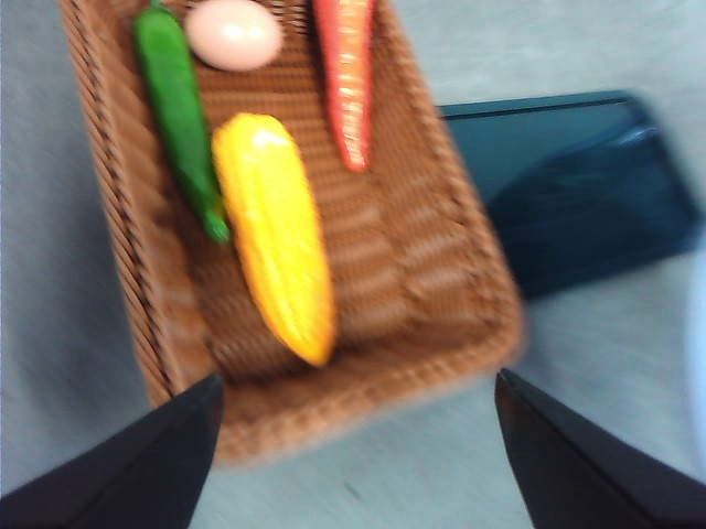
(1) How far does the hand need to go straight ahead to be even with the corn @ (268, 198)? Reply in plain English.
Solution: The axial distance from the jaws to the corn is 159 millimetres.
(2) What move in the plane at right angles to the fingers makes the tool tip face the corn head-on? Reply in plain English.
Solution: The lateral and vertical move bringing the gripper in line with the corn is 51 millimetres left and 10 millimetres up.
(3) How much lateral travel brings the tool tip in line with the pinkish egg? Reply in plain English.
Solution: The side-to-side move that centers the gripper on the pinkish egg is 81 millimetres left.
(4) Question for the scene: gripper goes 400 millimetres ahead in its facing direction — is the pinkish egg still beyond it? Answer yes or no.
Solution: no
(5) Horizontal alignment with the green vegetable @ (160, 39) requires moving which way, left or right? Reply in plain English.
Solution: The side of the gripper that the green vegetable is on is the left.
